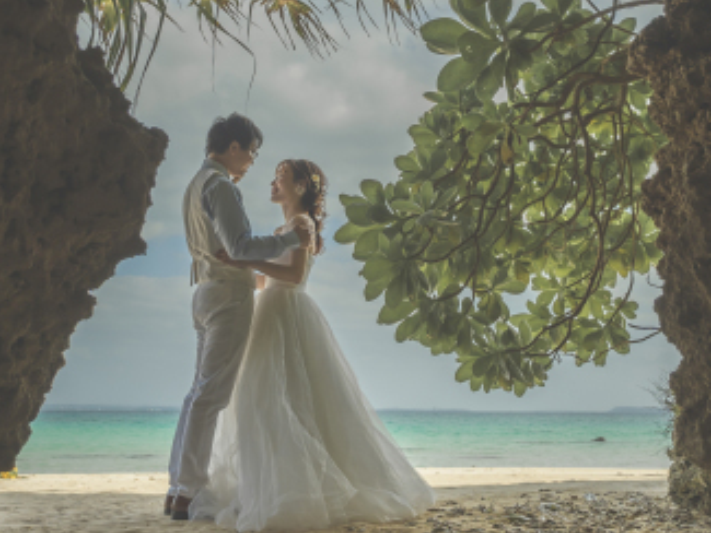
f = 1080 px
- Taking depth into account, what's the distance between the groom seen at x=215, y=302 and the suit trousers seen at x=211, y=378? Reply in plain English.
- My estimate is 0.34 m.
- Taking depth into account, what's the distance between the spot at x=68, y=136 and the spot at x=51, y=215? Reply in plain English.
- My estimate is 0.18 m.
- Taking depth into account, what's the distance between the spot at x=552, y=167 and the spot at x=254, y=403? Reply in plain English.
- My estimate is 2.07 m.
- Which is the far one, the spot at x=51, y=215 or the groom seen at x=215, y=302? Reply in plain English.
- It would be the groom seen at x=215, y=302.
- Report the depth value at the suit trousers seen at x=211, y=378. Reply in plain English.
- Somewhere near 4.85 m.
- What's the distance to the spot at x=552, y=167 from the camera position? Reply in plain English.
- The spot at x=552, y=167 sits about 3.65 m away.
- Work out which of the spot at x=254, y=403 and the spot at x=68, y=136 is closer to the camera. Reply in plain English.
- The spot at x=68, y=136 is closest.
